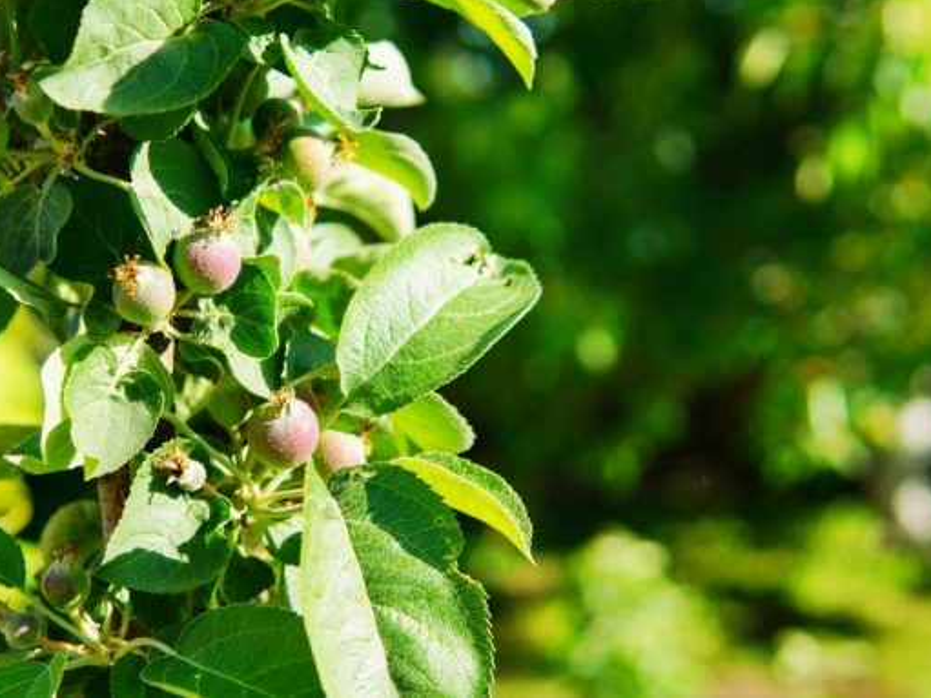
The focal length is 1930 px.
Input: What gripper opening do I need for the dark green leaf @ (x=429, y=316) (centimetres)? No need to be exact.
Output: That'd be about 4cm.
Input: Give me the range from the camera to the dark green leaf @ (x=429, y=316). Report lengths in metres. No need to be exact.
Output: Somewhere near 0.61m.
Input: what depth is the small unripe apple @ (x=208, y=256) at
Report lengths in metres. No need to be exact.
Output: 0.55m.
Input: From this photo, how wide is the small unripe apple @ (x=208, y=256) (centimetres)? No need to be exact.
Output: Probably around 2cm.
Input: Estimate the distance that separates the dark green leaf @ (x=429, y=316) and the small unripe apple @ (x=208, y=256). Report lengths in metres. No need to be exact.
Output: Straight line: 0.09m.
